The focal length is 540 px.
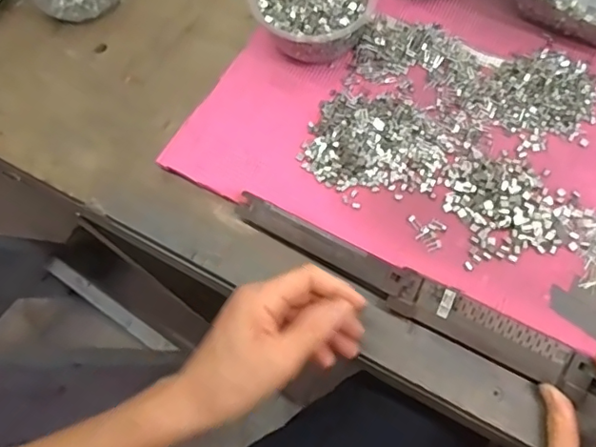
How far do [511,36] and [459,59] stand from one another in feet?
0.207

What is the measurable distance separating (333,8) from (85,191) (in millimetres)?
267

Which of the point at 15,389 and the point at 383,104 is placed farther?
the point at 15,389

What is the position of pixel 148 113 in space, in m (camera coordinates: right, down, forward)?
(-0.137, -0.103, 0.509)

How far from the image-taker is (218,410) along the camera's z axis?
14.03 inches

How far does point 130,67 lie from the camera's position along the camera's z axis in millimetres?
528

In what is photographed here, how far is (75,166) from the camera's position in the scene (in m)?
0.493

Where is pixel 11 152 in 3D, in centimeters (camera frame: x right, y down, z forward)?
(-25.0, -6.6, 50.2)

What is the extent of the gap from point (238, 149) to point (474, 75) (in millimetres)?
225

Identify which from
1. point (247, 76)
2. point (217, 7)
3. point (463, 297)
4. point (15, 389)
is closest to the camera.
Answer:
point (463, 297)

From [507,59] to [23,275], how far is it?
0.872 meters

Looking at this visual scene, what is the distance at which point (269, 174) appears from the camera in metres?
0.459

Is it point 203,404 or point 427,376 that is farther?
point 427,376

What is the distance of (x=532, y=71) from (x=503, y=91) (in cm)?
3.5

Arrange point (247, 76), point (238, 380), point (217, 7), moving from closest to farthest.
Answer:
1. point (238, 380)
2. point (247, 76)
3. point (217, 7)

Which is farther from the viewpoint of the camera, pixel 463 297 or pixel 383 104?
pixel 383 104

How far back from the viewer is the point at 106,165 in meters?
0.492

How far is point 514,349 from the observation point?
15.38 inches

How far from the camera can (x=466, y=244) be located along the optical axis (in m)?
0.425

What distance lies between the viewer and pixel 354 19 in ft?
1.493

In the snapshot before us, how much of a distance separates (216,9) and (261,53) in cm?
8.9

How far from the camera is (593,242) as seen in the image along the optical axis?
1.357 ft

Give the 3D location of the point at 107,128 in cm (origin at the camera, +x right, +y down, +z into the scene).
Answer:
(-17.0, -8.8, 50.2)
